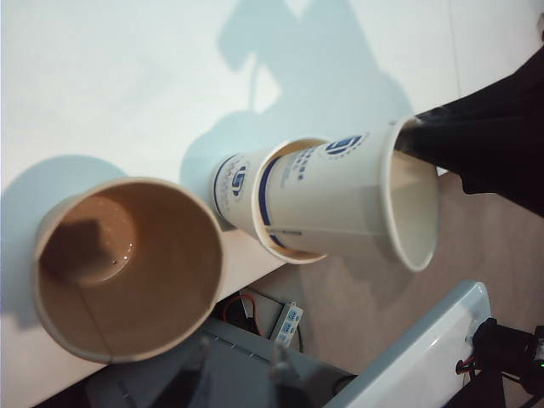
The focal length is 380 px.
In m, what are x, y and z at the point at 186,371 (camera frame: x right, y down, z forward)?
(-0.020, 0.036, 0.084)

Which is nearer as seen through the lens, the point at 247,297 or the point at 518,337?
the point at 518,337

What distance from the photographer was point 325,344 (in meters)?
1.454

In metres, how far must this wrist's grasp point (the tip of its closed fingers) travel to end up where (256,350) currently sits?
0.674

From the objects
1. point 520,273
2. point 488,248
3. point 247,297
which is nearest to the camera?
point 247,297

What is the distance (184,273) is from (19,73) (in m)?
0.136

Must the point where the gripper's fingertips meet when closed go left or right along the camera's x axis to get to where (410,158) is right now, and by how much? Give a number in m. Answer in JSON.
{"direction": "right", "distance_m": 0.074}

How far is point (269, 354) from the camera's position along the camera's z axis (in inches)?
27.34

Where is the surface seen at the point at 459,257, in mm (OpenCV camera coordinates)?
(960, 282, 2067)

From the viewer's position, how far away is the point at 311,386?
0.564 m

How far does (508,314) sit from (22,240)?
295.2cm

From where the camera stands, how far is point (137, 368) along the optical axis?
815 mm

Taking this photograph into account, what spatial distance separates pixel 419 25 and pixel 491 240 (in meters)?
2.217

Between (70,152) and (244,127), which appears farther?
(244,127)

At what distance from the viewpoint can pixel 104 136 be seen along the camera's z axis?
23.1 centimetres

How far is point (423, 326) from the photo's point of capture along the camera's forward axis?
50.1 cm

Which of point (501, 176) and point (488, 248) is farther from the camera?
point (488, 248)

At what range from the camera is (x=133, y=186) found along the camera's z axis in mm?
178

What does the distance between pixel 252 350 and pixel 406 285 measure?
3.991 feet

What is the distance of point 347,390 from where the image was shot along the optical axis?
0.436m

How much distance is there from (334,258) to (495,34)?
39.98 inches

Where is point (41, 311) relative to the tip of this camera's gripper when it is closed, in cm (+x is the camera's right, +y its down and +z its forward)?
(-7.5, 0.0, 4.2)

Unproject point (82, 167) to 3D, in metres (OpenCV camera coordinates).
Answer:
(-0.114, -0.022, 0.225)

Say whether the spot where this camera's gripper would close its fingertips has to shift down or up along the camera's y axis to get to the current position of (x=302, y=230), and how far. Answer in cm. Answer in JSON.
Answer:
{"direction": "up", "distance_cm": 2.5}

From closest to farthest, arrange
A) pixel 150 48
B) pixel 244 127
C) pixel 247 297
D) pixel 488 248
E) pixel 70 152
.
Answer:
pixel 70 152, pixel 150 48, pixel 244 127, pixel 247 297, pixel 488 248

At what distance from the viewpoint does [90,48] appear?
0.223 metres

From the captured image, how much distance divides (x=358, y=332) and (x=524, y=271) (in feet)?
5.735
